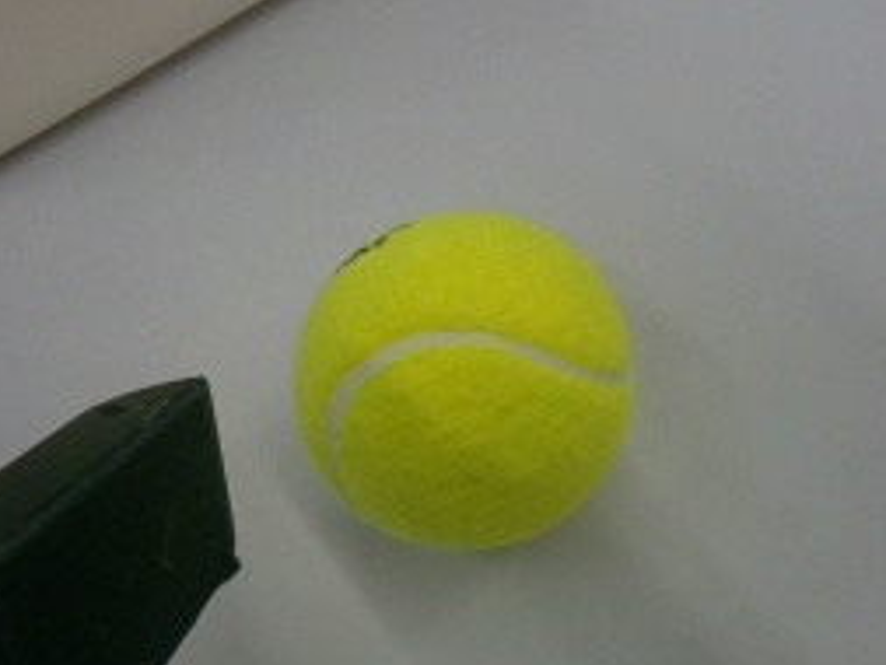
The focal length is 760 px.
Query: Width across the yellow-green tennis ball, please.
Result: 6.2 cm.
